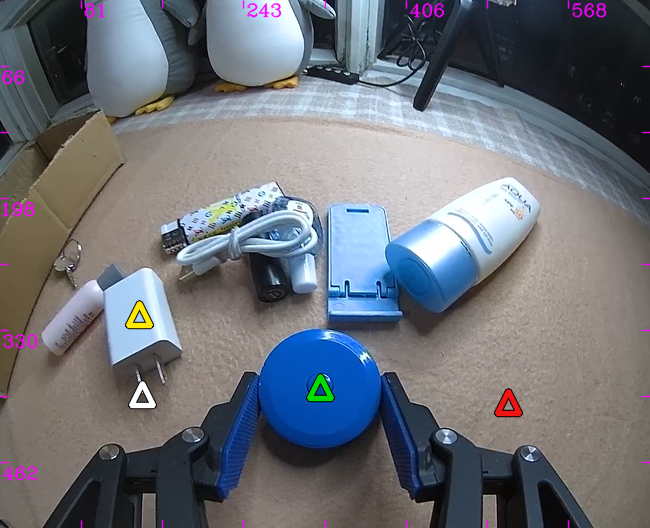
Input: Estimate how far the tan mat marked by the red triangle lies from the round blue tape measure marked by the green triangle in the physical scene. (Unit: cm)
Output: ~9.9 cm
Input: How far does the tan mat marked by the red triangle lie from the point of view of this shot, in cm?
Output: ~11.6 cm
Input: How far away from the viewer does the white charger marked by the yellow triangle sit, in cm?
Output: ~11.9 cm
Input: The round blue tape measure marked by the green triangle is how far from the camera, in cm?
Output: ~10.2 cm
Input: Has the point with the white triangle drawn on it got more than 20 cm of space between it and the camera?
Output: no
